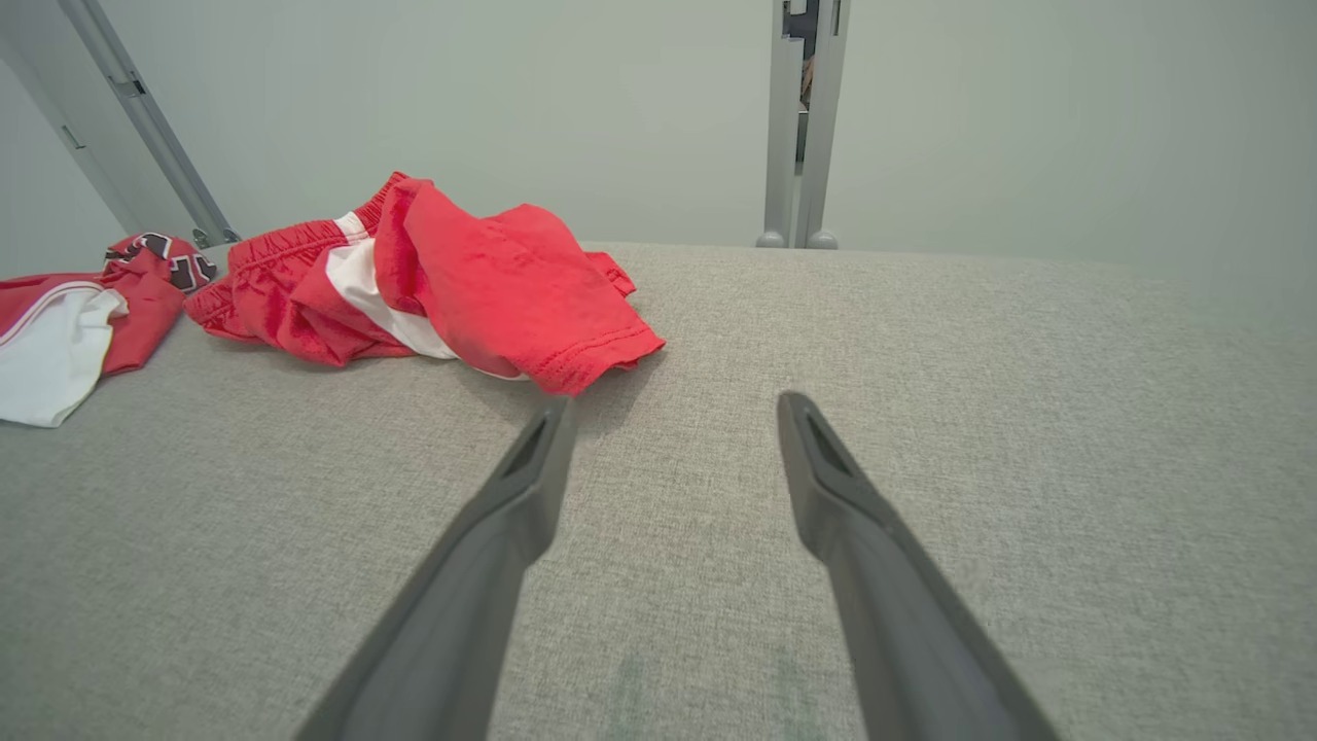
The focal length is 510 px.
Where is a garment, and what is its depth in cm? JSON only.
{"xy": [404, 279], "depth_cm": 27.2}
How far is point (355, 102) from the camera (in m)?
0.719
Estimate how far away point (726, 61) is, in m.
0.589
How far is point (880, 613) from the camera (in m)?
0.066
